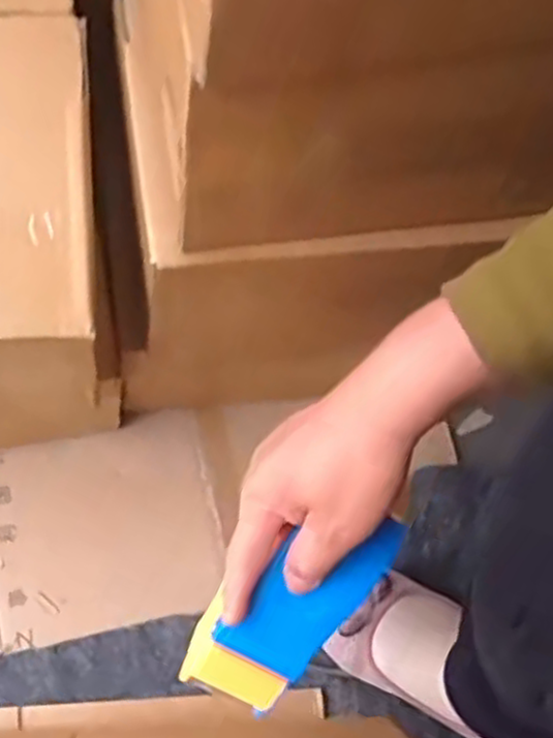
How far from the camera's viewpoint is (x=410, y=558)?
2.380ft

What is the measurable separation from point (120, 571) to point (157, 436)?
0.443 feet

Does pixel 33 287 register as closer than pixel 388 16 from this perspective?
No

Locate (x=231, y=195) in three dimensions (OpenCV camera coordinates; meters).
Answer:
(-0.031, -0.093, 0.483)

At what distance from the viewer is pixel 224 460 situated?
2.387ft

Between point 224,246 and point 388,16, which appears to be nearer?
point 388,16

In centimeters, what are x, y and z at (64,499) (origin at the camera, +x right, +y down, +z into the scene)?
(-20.2, 12.5, 70.2)

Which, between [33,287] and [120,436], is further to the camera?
[120,436]

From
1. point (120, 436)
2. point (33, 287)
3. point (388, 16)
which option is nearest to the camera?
point (388, 16)

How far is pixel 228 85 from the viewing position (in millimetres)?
406

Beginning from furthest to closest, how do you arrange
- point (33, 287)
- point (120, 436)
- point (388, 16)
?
point (120, 436) > point (33, 287) > point (388, 16)

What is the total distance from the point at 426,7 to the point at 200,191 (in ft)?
0.459

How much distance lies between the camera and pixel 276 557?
0.438m

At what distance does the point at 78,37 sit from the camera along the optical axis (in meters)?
0.584

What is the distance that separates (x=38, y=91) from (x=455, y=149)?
278mm

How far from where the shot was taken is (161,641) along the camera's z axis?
65.2 cm

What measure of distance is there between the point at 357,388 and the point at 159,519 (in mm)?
378

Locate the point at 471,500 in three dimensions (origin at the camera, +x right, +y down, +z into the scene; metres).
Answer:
(0.174, 0.128, 0.737)

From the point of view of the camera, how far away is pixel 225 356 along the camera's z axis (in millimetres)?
704

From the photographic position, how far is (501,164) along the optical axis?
0.510 meters

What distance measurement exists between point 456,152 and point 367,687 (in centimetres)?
42.0

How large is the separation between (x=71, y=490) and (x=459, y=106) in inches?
17.56

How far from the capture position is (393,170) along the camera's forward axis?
49.3cm
